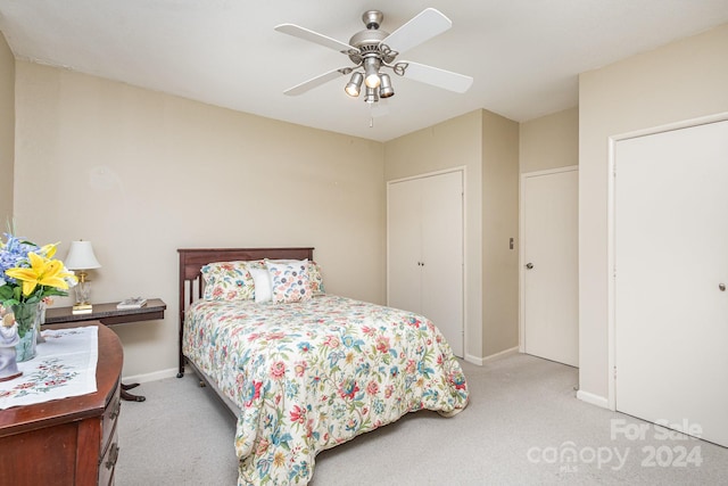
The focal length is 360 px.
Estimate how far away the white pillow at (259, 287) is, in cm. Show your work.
Edge pixels: (258, 267), (264, 302)
Physical span ≈ 30.8 cm
Span in pixels = sqrt((264 - 258)^2 + (302 - 267)^2) = 36 px
Depth = focal length * physical span / span in pixels = 360 * 30.8 / 36 = 308.0 cm
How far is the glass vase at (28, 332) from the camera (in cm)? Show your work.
Edge pixels: (26, 303), (31, 359)
Physical span ≈ 19.3 cm
Span in pixels = sqrt((31 - 26)^2 + (359 - 303)^2) = 56 px
Depth = focal length * physical span / span in pixels = 360 * 19.3 / 56 = 124.1 cm
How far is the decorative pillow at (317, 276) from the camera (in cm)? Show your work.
Edge pixels: (313, 261), (319, 295)
Physical span ≈ 34.6 cm
Span in pixels = sqrt((319 - 313)^2 + (295 - 261)^2) = 35 px
Depth = focal length * physical span / span in pixels = 360 * 34.6 / 35 = 355.9 cm
